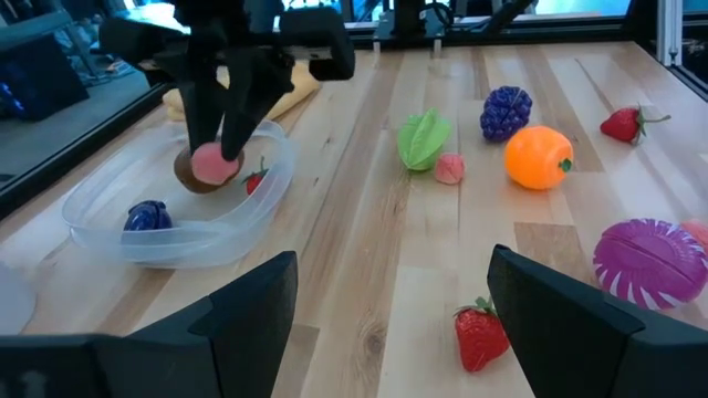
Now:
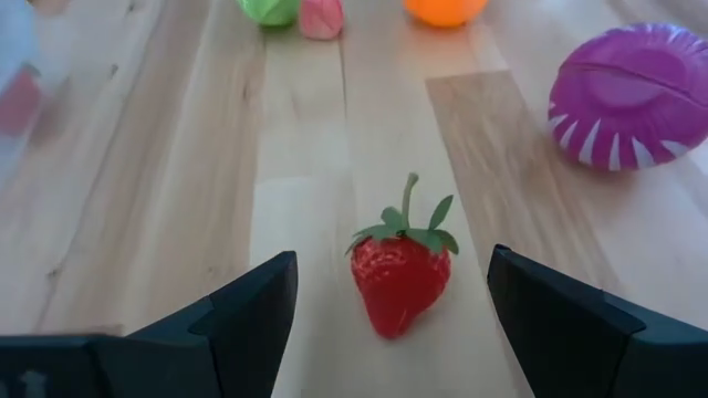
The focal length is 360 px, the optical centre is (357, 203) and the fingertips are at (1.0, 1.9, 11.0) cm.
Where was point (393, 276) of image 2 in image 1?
[480, 332]
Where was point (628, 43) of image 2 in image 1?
[642, 230]
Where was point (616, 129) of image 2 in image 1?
[630, 280]
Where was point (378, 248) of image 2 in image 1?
[473, 315]
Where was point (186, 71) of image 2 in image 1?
[359, 188]
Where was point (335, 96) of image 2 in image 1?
[452, 221]
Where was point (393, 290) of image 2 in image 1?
[478, 340]
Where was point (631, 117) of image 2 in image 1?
[639, 274]
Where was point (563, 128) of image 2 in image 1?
[600, 272]
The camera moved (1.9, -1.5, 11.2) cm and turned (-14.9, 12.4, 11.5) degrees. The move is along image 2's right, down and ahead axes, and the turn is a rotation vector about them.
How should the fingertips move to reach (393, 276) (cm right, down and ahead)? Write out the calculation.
In image 1: (480, 332)
Lens distortion: small
Without the rotation = (480, 332) rotated by (14.9, -12.4, -11.5) degrees = (406, 213)
Parallax in y = 213 - 276 = -63 px
Pixels from centre = 213 - 203 = 10 px
Depth = (focal length · move down - pixels from centre · move ahead) / parallax = (360 · (-1.5) - 10 · 11.2) / (-63) = (-540 - 112) / (-63) = -652 / (-63) = 10.3 cm
Right of the camera = (x - centre x) · depth / focal length = (393 - 357) · 10.3 / 360 = 1.0 cm
Down from the camera = (y - centre y) · depth / focal length = (276 - 203) · 10.3 / 360 = 2.1 cm
Offset = (right, down, depth) - fingertips = (1.0, 2.1, 10.3) - (1.0, 1.9, 11.0) = (0.0, 0.2, -0.7) cm
Between the fingers? yes
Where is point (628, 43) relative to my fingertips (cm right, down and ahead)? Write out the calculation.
In image 1: (642, 230)
Lens distortion: small
Without the rotation = (642, 230) rotated by (14.9, -12.4, -11.5) degrees = (530, 94)
Parallax in x = 530 - 628 = -98 px
Pixels from centre = 530 - 357 = 173 px
Depth = (focal length · move right - pixels from centre · move ahead) / parallax = (360 · 1.9 - 173 · 11.2) / (-98) = (684 - 1937.6) / (-98) = -1253.6 / (-98) = 12.8 cm
Right of the camera ≈ 9.8 cm
Down from the camera ≈ -5.8 cm
Offset = (right, down, depth) - fingertips = (9.8, -5.8, 12.8) - (1.0, 1.9, 11.0) = (8.8, -7.7, 1.8) cm
Between the fingers? no
